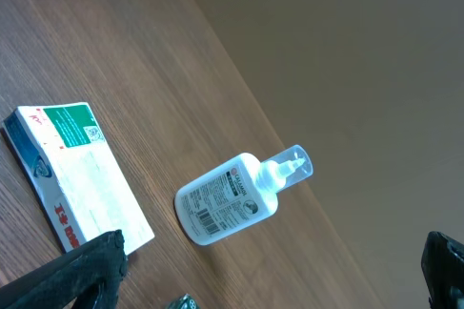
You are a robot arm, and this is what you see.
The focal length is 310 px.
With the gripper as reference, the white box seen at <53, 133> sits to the left.
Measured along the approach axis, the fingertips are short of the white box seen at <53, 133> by 12 cm.
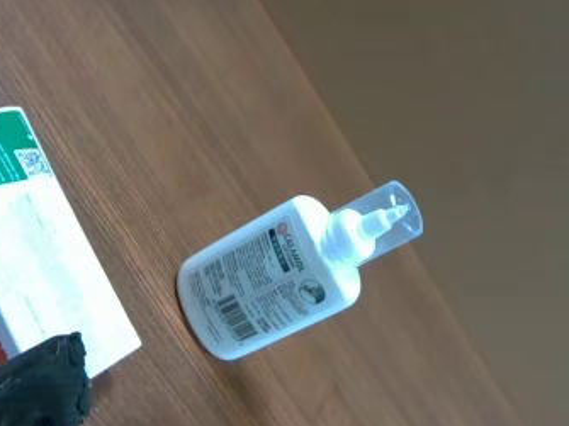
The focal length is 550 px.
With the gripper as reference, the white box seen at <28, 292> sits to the left.
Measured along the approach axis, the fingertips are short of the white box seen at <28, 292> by 10 cm.
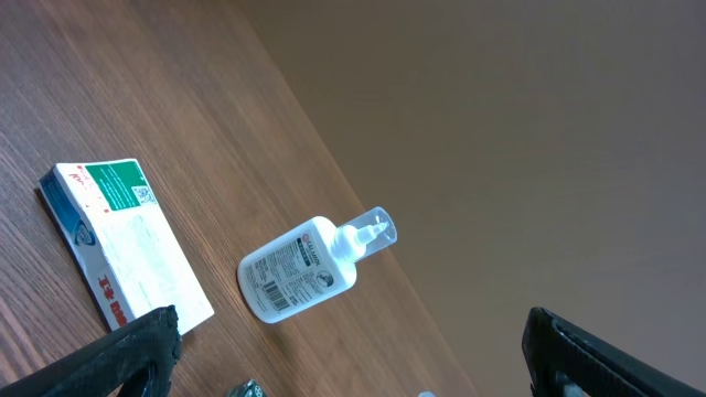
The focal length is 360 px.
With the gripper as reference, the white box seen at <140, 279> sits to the left.
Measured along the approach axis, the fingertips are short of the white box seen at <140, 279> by 10 cm.
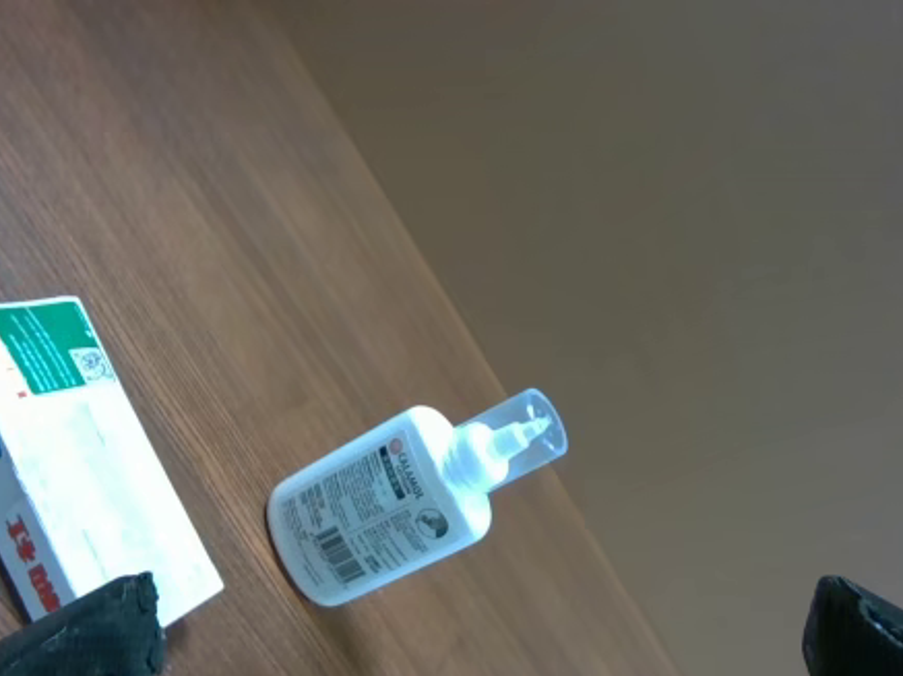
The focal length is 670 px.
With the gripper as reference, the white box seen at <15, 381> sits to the left.
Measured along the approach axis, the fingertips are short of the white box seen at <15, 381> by 12 cm.
